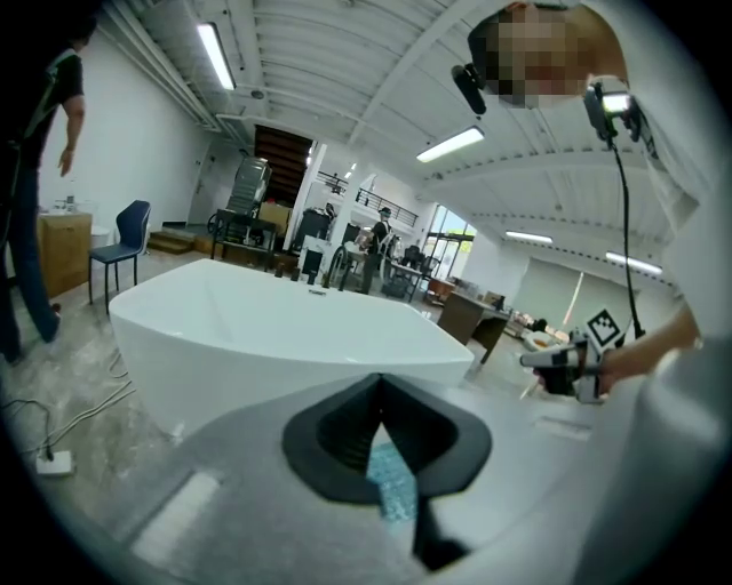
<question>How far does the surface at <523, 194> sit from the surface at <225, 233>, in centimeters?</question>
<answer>About 561.0 centimeters</answer>
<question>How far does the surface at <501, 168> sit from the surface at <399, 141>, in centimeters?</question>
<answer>About 174.6 centimeters</answer>
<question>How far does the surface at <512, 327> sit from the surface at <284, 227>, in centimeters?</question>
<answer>About 670.6 centimeters</answer>
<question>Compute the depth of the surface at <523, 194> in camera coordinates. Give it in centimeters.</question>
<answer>About 244.7 centimeters</answer>
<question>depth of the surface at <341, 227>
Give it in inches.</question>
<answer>About 128.5 inches</answer>
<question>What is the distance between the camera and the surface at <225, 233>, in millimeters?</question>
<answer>About 2485 millimeters</answer>
